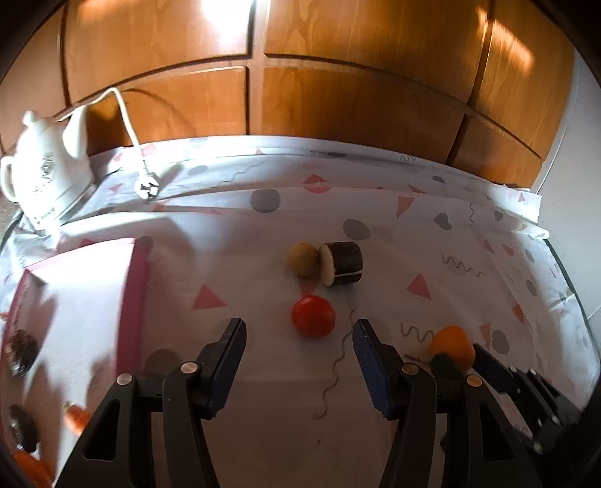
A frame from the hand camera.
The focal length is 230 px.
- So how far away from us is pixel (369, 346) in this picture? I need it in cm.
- 9.3 centimeters.
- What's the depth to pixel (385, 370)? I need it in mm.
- 76 millimeters.
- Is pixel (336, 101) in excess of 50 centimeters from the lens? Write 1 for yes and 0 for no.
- 0
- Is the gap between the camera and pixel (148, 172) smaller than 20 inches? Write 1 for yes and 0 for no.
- 1
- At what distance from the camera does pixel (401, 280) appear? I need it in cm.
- 20.1 centimeters.
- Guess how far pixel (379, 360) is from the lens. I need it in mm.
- 82 millimeters.
